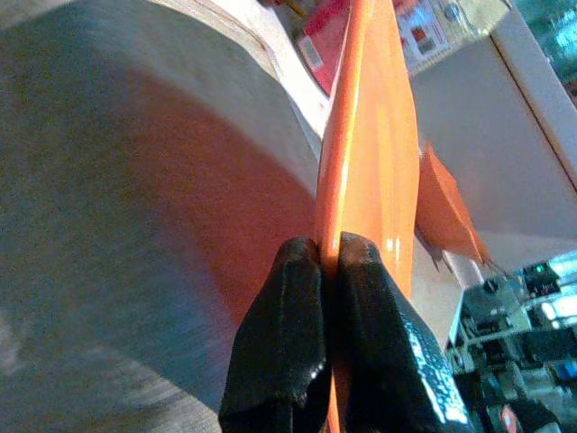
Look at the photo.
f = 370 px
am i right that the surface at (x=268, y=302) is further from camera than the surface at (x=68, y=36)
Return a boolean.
False
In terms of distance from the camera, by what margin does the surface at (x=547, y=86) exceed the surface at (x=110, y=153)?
About 39.1cm.
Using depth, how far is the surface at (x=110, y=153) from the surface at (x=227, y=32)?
About 15.1cm.
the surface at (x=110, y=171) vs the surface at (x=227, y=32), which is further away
The surface at (x=227, y=32).
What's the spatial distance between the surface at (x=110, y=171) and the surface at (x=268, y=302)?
About 9.4cm.
